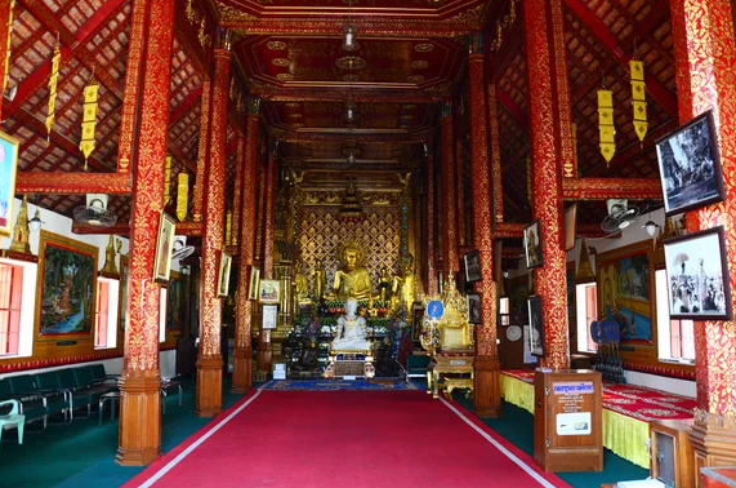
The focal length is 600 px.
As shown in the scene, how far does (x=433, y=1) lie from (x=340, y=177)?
1088cm

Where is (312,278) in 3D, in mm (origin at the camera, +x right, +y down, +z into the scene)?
(-1828, 1127, 19926)

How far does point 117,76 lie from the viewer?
9245 millimetres

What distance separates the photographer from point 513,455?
21.2ft

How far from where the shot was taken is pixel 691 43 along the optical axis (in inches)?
164

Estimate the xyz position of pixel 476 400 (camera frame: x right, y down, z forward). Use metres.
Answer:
(1.65, 2.38, 9.16)

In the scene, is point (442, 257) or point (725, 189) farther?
point (442, 257)

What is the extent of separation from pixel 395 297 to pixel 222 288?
988 centimetres

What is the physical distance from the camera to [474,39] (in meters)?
10.5

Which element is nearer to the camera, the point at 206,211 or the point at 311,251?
the point at 206,211

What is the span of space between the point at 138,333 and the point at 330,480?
8.35ft

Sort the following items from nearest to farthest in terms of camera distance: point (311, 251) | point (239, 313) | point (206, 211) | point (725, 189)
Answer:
point (725, 189)
point (206, 211)
point (239, 313)
point (311, 251)

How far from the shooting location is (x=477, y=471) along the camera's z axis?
18.8 feet

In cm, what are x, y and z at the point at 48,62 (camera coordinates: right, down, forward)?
(-404, -229, 767)

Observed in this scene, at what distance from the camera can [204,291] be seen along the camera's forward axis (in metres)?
9.59

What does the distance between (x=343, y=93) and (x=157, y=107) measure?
7179 millimetres

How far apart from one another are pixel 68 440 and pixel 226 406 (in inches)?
129

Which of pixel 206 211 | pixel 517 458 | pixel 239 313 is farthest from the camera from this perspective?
pixel 239 313

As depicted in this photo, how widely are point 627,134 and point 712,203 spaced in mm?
6201

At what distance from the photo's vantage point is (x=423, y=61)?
40.2 feet

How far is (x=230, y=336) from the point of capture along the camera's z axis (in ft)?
59.1

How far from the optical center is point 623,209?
8.29m
